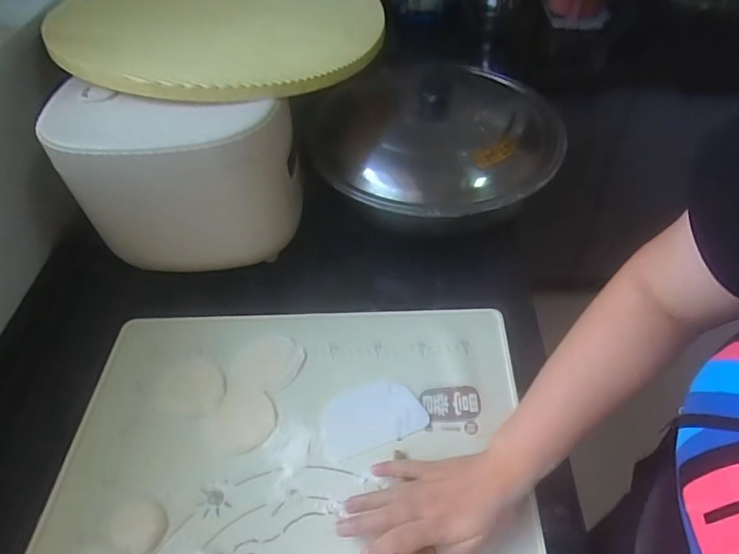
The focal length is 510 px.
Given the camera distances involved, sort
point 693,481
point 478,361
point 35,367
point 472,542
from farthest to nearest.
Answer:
point 35,367 > point 478,361 > point 472,542 > point 693,481

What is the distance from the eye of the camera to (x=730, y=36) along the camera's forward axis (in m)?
1.052

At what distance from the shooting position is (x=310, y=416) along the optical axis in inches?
20.75

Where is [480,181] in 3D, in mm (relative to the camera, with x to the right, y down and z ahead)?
(138, -117, 613)

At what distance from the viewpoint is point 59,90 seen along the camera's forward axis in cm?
59.0

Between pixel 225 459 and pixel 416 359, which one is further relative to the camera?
pixel 416 359

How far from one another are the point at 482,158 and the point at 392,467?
35.8 cm

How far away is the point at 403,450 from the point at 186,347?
0.885ft

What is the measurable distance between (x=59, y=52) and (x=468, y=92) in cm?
47.9

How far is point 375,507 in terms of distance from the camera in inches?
16.96

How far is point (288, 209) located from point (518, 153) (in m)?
0.290

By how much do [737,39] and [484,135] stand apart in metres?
0.856

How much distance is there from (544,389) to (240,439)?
0.977 ft

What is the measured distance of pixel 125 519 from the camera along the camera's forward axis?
1.556 ft

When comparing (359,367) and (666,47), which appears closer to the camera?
(359,367)

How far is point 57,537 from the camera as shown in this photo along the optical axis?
0.466 meters

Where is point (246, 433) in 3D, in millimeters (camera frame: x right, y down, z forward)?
(-120, 156, 515)

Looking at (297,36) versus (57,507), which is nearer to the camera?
(57,507)

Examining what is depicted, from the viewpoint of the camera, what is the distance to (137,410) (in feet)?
1.770

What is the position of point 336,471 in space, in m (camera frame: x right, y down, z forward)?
(-0.030, 0.186, 0.485)

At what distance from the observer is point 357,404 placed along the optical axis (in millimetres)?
528

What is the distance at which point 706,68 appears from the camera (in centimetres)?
107.0

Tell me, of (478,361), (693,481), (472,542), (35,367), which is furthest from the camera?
(35,367)
